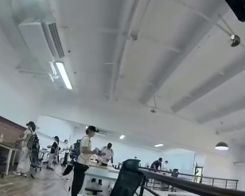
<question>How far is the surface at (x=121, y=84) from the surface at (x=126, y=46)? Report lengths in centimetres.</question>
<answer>Looks like 163.7 centimetres.</answer>
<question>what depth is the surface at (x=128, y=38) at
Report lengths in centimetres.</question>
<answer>I'd estimate 249.4 centimetres.</answer>
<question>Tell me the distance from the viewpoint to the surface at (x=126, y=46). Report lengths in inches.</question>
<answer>Around 105.1 inches.</answer>
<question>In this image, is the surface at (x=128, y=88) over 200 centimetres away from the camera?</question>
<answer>Yes</answer>
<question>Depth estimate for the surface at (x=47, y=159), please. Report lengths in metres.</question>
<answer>Estimated at 4.646 metres.</answer>
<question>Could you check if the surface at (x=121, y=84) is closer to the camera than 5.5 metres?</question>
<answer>Yes</answer>
